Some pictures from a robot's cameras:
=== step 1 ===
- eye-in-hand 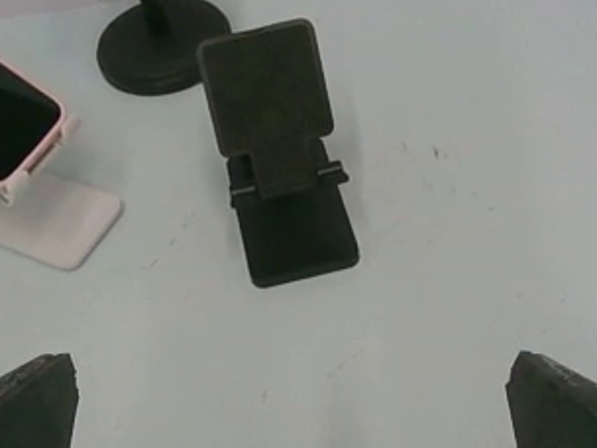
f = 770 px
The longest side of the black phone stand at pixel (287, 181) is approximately 6in.
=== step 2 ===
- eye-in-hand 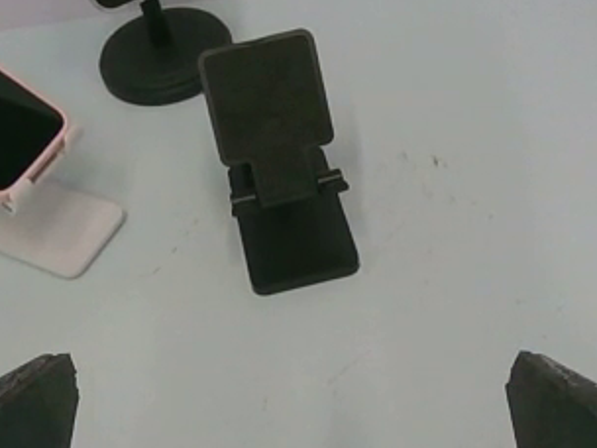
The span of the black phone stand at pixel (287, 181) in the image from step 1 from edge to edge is 2in.
